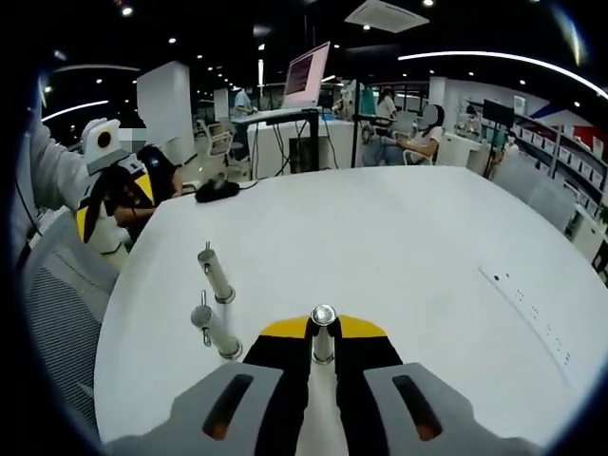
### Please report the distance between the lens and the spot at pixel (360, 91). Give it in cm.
139.0

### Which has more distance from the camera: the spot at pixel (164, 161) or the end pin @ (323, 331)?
spot at pixel (164, 161)

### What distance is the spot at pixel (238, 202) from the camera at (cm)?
40.0

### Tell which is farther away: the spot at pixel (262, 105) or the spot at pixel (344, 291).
spot at pixel (262, 105)

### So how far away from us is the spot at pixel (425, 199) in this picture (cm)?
41.8

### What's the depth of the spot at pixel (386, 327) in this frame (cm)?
17.7

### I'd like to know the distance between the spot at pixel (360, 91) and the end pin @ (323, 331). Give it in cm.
182.2

